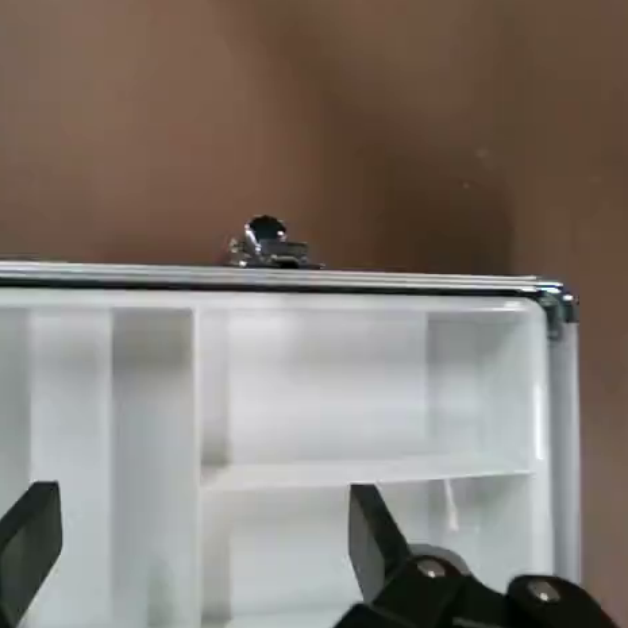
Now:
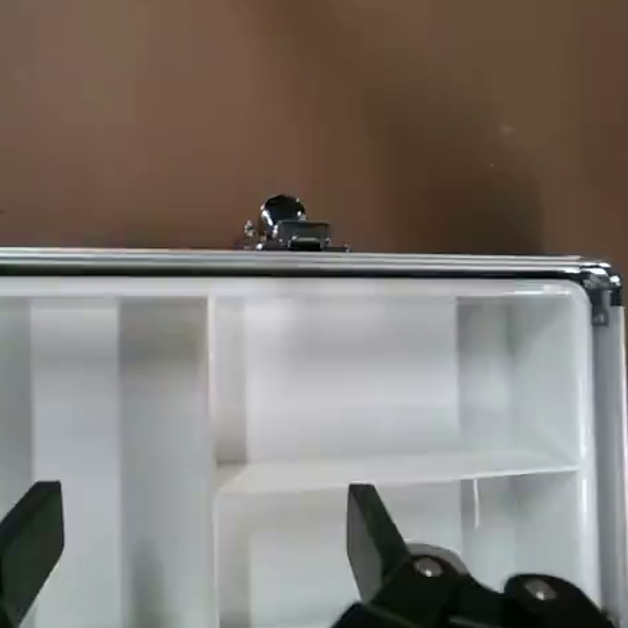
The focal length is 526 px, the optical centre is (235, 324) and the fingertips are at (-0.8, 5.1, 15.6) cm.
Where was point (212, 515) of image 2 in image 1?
[197, 512]
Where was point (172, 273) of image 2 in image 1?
[162, 287]
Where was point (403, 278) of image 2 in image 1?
[376, 295]
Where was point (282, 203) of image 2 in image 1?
[265, 222]
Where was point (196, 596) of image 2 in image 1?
[180, 589]
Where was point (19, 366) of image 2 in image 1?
[19, 371]
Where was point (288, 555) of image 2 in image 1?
[269, 551]
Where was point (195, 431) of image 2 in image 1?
[182, 433]
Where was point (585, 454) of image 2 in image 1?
[541, 458]
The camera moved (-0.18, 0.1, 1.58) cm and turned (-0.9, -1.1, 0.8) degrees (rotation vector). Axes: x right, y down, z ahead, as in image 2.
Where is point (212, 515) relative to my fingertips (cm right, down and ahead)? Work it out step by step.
Match in image 1: (197, 512)
Lens distortion: small, but the shift is too small to rely on once the turn is undone
Depth: about 19.7 cm
Right of the camera = (x - centre x) * depth / focal length = (212 - 235) * 19.7 / 526 = -0.9 cm
Down from the camera = (y - centre y) * depth / focal length = (515 - 324) * 19.7 / 526 = 7.2 cm
Offset = (right, down, depth) - fingertips = (-0.9, 7.2, 19.7) - (-0.8, 5.1, 15.6) = (-0.1, 2.1, 4.1) cm
Would the fingertips close on that exact spot? no
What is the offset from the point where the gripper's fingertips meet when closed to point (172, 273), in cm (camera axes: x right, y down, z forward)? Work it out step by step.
Match in image 1: (162, 287)
Lens distortion: small
Corrected for the turn = (162, 287) rotated by (0.9, 1.1, -0.8) degrees = (172, 280)
Parallax in y = 280 - 273 = 7 px, too small to triangulate
Depth: about 17.0 cm
Right of the camera = (x - centre x) * depth / focal length = (172 - 235) * 17.0 / 526 = -2.0 cm
Down from the camera = (y - centre y) * depth / focal length = (273 - 324) * 17.0 / 526 = -1.6 cm
Offset = (right, down, depth) - fingertips = (-2.0, -1.6, 17.0) - (-0.8, 5.1, 15.6) = (-1.2, -6.7, 1.4) cm
Would the fingertips close on that exact spot? no
